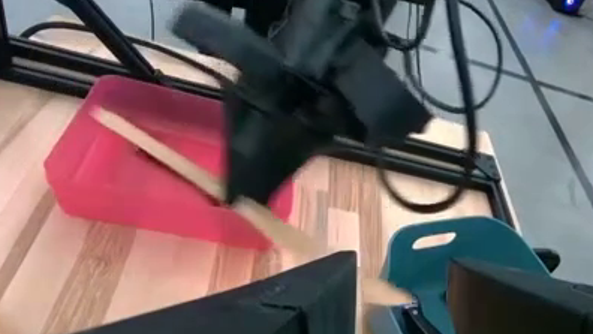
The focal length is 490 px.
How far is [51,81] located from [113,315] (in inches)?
14.10

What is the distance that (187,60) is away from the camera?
81.7cm

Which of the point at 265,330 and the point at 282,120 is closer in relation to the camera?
the point at 265,330

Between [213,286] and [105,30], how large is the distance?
340 millimetres

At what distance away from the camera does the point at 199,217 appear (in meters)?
0.55

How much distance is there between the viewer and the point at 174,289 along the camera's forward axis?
525 millimetres

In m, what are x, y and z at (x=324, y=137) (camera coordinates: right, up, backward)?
(0.020, 0.021, -0.341)

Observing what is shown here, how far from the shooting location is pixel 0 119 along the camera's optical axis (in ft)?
2.11

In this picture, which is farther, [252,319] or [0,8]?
[0,8]

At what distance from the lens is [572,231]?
7.182 ft

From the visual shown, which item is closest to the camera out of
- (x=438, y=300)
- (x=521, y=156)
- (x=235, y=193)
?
(x=235, y=193)

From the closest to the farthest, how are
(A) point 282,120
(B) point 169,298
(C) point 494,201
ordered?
1. (A) point 282,120
2. (B) point 169,298
3. (C) point 494,201

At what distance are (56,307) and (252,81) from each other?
13.69 inches

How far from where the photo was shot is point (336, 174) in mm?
716

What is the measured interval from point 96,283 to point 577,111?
132.65 inches

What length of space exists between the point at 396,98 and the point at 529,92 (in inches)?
128.72

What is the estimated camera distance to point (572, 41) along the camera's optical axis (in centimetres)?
402.7

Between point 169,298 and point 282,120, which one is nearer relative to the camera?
point 282,120

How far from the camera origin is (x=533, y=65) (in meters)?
3.45

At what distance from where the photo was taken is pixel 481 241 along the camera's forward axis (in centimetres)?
55.0

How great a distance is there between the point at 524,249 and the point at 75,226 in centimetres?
49.6

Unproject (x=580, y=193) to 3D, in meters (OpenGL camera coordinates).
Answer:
(1.532, -0.142, -2.432)

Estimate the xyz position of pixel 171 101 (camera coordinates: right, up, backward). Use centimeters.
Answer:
(-16.1, 8.6, -67.5)
